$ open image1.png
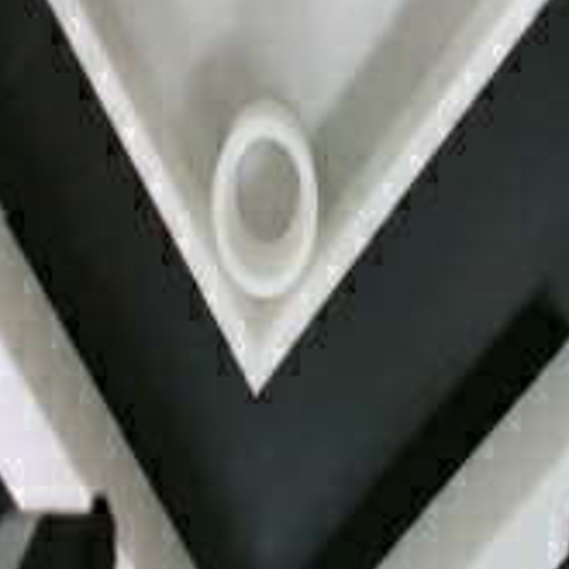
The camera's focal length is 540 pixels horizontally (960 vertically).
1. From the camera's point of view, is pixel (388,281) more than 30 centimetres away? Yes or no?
no
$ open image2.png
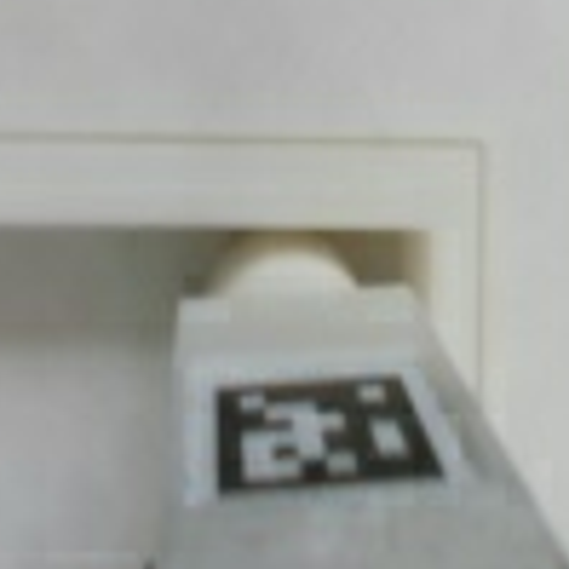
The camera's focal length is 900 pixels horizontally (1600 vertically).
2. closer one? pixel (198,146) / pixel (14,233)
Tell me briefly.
Closer: pixel (198,146)
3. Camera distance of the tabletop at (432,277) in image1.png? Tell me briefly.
The depth is 19.9 centimetres.
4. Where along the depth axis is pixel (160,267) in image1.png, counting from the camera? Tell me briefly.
Close to 19.9 centimetres.
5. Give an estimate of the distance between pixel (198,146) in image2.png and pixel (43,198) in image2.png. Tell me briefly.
roughly 2.1 centimetres
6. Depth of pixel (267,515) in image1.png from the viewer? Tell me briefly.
Estimated at 21.7 centimetres.
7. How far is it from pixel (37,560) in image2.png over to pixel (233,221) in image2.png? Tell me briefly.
Around 5.3 centimetres.
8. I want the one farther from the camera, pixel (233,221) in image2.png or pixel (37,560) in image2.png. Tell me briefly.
Pixel (37,560) in image2.png is further.
